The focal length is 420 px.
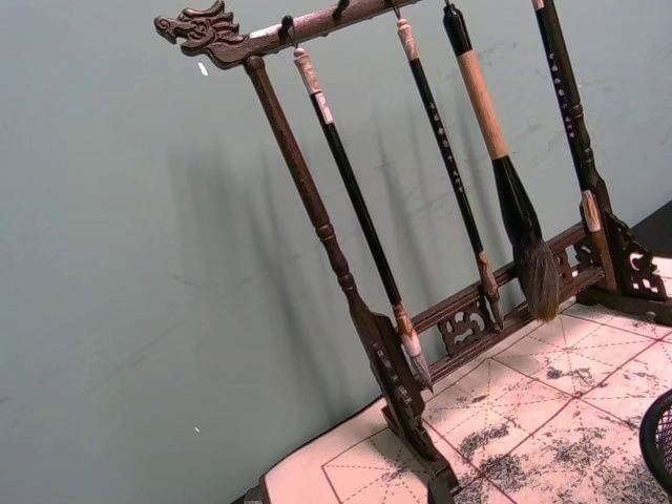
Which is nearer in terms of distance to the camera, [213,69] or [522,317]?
[522,317]

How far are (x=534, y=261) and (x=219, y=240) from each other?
0.24 m

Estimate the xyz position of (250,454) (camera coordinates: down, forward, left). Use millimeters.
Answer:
(193, 381, 81)

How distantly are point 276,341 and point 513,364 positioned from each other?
0.20m

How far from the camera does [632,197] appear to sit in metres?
0.47

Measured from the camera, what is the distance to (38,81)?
0.970 feet

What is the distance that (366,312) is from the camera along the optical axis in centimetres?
25.1

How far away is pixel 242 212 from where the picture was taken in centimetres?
35.2

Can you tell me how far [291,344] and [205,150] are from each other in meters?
0.19

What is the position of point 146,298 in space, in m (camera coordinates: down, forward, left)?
(0.044, 0.339, 0.158)

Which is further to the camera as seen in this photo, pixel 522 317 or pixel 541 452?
pixel 522 317

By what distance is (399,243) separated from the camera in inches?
15.62

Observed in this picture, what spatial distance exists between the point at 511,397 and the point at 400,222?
7.18 inches

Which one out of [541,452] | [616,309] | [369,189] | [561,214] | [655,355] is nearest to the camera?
[541,452]

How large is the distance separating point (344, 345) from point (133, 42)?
309mm

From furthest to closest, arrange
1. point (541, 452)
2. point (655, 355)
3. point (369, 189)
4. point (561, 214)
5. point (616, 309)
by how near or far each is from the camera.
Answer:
1. point (561, 214)
2. point (369, 189)
3. point (616, 309)
4. point (655, 355)
5. point (541, 452)

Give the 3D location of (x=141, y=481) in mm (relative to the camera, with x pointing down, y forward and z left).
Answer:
(206, 357, 171)

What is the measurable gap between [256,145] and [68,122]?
0.14 m

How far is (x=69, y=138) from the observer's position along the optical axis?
307mm

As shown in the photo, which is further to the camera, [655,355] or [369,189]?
[369,189]

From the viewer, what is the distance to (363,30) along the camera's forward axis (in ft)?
1.17

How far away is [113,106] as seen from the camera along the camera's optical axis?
31.2cm

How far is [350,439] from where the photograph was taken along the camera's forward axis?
1.023 ft
